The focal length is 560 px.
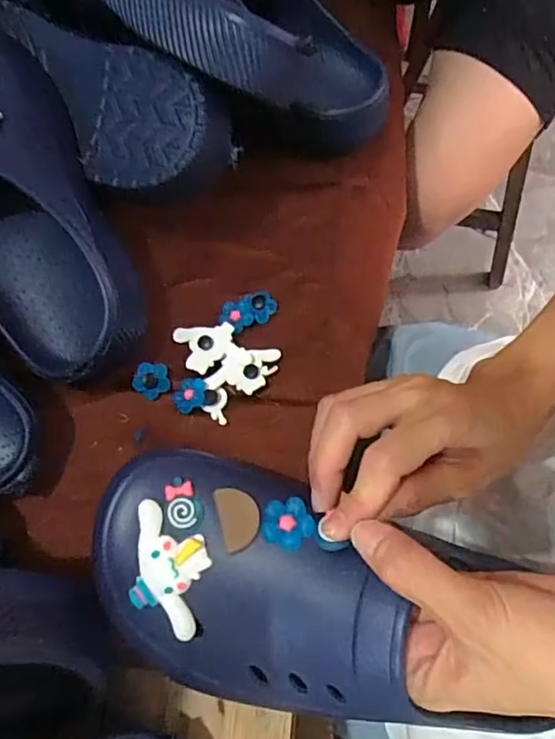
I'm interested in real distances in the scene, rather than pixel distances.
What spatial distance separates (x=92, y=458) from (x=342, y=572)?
0.203 meters

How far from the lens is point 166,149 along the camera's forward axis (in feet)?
1.164

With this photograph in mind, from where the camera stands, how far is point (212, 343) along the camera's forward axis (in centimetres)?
39.2

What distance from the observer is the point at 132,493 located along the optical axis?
0.885 ft

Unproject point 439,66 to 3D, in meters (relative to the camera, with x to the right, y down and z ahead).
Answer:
(0.194, -0.365, 0.658)

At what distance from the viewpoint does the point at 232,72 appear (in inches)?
13.80

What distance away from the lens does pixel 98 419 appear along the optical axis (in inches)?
15.33

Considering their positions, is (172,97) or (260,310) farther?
(260,310)

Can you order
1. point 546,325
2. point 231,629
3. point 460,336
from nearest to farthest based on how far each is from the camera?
point 231,629, point 546,325, point 460,336

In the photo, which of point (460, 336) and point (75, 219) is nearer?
point (75, 219)

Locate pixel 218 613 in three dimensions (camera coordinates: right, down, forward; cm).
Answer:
(-2.8, 11.5, 26.5)

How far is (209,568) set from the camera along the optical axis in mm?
264

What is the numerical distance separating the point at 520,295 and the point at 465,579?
3.418ft

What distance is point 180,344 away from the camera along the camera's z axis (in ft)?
1.326

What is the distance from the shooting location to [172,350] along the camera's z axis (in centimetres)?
40.3

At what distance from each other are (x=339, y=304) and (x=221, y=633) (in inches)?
9.67

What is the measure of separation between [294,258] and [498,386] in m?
0.192

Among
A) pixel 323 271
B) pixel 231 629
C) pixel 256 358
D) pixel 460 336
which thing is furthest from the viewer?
pixel 460 336

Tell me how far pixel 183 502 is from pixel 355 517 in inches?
3.23

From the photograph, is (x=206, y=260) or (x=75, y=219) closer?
(x=75, y=219)

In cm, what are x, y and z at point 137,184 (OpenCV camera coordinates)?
(-9.2, -12.1, 36.4)

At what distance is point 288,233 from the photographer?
0.449m

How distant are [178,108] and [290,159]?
13.3cm
